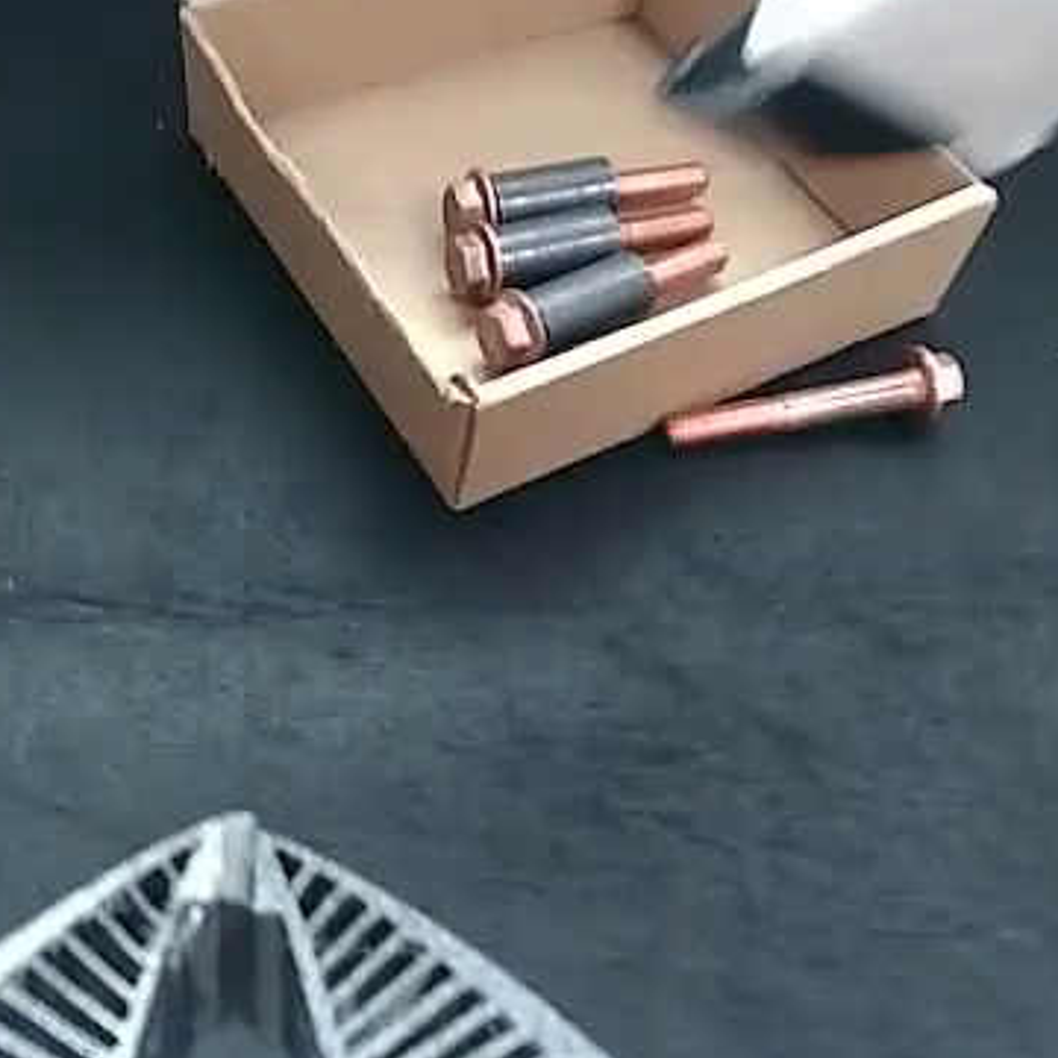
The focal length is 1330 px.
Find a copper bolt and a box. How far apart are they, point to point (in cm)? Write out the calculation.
Copper bolt: at (930, 383), depth ≈ 32.2 cm
Box: at (348, 83), depth ≈ 34.8 cm
Offset across the image ≈ 16.2 cm
Depth offset = 34.8 - 32.2 = 2.6 cm
Distance = √(offset across the image² + depth offset²) = √(16.2² + 2.6²) = 16.4 cm
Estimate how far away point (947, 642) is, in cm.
30.3
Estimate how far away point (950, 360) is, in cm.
32.6
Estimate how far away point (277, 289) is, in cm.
32.8
